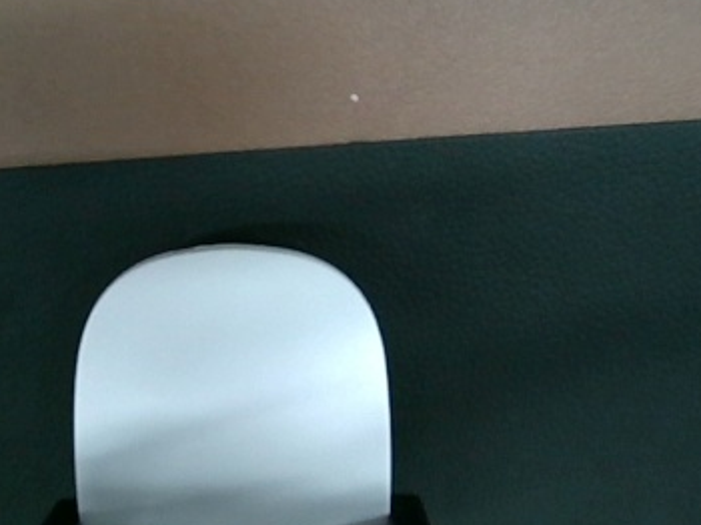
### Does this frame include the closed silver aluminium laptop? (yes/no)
no

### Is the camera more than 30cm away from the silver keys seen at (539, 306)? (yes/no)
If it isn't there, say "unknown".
unknown

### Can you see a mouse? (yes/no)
yes

